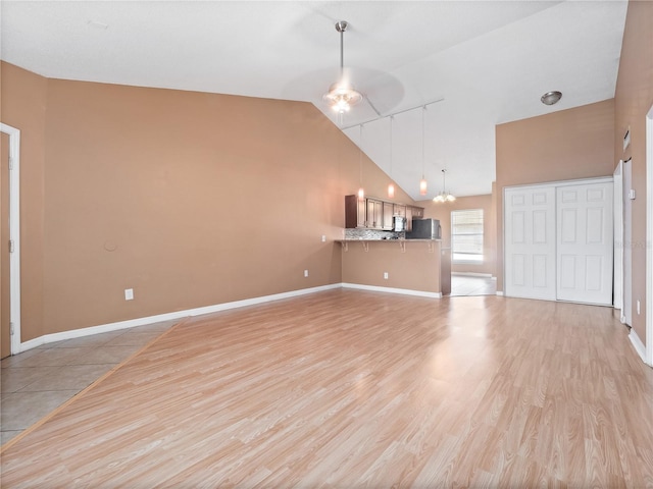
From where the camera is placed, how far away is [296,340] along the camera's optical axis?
127 inches

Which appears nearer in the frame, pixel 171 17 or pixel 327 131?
pixel 171 17

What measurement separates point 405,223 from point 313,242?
158 inches

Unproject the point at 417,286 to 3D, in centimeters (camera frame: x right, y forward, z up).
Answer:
(176, 576, -82)

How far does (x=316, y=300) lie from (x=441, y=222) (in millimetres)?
6058

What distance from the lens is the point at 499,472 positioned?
137cm

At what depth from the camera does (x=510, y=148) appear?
5668 millimetres

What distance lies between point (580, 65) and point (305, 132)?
4.38 meters

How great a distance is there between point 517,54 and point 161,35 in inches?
177

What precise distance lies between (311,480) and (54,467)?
49.1 inches

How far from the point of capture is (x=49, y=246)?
126 inches

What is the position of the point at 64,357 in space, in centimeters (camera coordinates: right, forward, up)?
(-247, 282, -106)

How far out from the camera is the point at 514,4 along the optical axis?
10.6 feet

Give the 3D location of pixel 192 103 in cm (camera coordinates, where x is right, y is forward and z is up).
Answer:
(-191, 426, 201)

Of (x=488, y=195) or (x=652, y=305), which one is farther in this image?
(x=488, y=195)

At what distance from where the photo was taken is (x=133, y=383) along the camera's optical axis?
2.30 meters

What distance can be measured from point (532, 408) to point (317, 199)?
5.04 meters

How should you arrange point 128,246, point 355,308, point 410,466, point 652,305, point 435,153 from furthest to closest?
1. point 435,153
2. point 355,308
3. point 128,246
4. point 652,305
5. point 410,466

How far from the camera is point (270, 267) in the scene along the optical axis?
17.5 feet

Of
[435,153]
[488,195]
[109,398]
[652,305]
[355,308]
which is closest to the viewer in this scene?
[109,398]

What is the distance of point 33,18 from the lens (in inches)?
95.6

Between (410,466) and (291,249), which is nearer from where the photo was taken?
(410,466)

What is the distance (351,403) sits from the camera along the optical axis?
6.43ft
